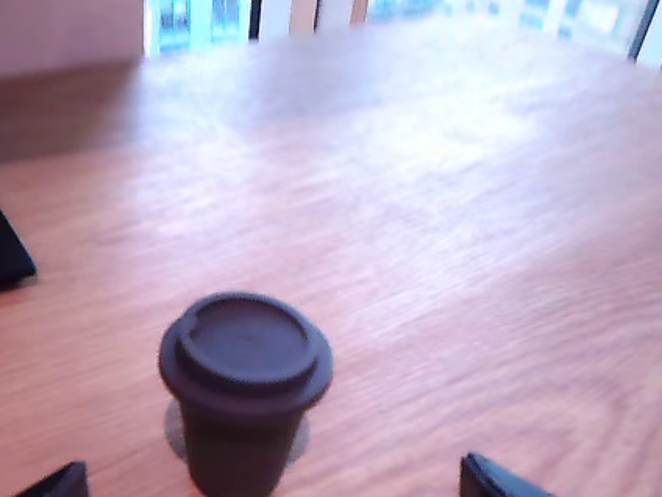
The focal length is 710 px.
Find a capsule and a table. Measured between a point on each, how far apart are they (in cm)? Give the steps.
Capsule: pixel (245, 396), depth ≈ 13.7 cm
Table: pixel (489, 210), depth ≈ 29.4 cm
Gap across the image ≈ 11.9 cm
Depth gap = 29.4 - 13.7 = 15.7 cm
Total distance = √(gap across the image² + depth gap²) = √(11.9² + 15.7²) = 19.7 cm
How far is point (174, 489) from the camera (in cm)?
16.5
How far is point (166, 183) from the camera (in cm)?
29.3
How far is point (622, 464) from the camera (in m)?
0.182
